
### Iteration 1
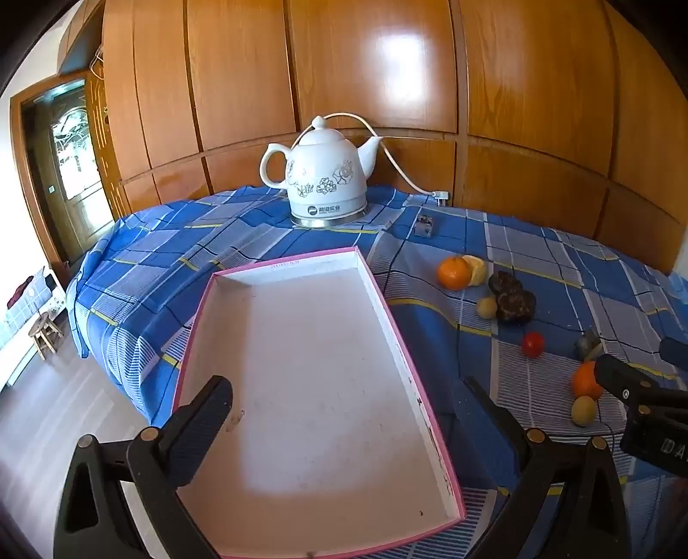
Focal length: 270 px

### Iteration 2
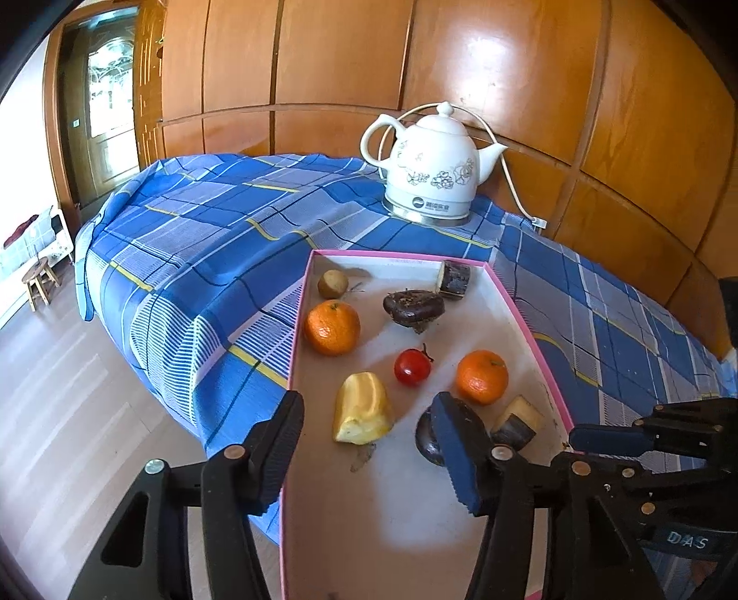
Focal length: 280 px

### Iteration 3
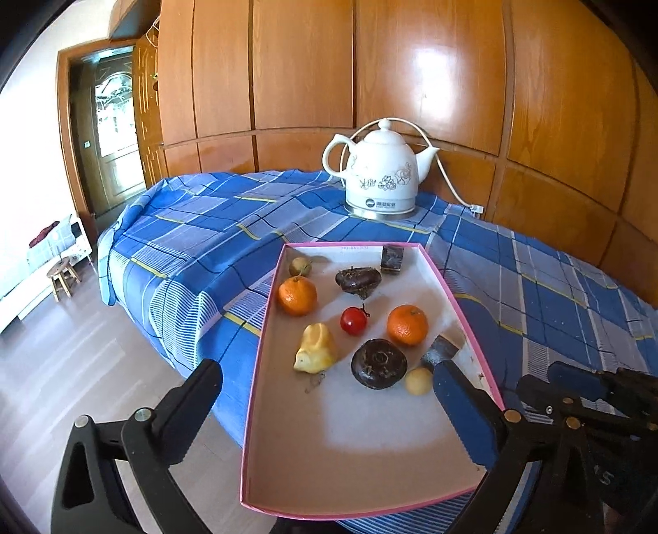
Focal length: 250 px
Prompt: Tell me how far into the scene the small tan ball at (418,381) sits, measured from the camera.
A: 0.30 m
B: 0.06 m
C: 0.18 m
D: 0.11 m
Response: C

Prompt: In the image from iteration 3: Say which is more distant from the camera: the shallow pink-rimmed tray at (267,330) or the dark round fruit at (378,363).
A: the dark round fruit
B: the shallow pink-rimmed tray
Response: B

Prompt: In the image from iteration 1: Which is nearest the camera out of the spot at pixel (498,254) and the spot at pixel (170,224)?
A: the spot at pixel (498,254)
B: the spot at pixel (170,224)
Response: A

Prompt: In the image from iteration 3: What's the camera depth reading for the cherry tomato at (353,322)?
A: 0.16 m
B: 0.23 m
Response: B

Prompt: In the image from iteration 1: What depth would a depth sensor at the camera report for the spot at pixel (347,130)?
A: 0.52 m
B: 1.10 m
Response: A

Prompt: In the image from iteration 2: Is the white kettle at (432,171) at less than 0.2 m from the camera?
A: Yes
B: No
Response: B

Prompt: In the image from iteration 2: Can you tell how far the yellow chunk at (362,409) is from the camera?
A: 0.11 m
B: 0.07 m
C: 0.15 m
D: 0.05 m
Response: C

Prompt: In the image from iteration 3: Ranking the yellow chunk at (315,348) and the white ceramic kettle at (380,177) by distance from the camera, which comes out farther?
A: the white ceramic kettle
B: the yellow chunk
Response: A

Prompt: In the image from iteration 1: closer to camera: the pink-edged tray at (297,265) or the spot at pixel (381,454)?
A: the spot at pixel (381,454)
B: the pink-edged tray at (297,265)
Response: A

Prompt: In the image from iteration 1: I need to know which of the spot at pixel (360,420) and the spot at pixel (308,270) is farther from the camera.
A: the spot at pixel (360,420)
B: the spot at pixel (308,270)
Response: B

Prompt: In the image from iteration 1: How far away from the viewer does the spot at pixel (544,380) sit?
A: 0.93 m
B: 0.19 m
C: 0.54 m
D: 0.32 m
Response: B

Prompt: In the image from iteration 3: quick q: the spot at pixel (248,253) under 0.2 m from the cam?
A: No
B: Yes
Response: A

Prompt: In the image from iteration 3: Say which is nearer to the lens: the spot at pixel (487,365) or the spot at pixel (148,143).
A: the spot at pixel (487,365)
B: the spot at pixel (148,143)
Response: A

